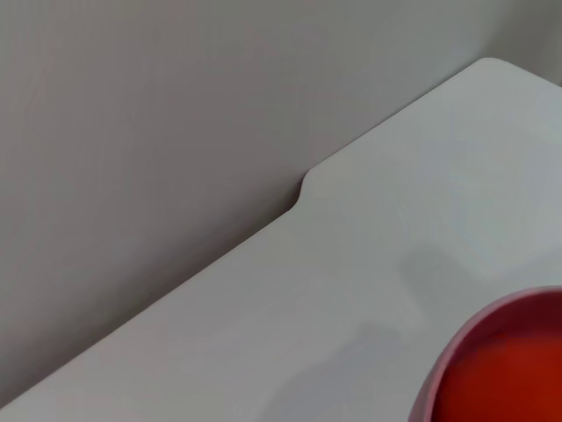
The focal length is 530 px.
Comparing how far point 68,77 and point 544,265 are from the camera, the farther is point 544,265.
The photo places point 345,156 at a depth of 21 inches.
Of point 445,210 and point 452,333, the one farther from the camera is point 445,210.
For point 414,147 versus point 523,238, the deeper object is point 414,147.
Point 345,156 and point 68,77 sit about 13 inches from each other.
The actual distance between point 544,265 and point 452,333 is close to 5 inches.
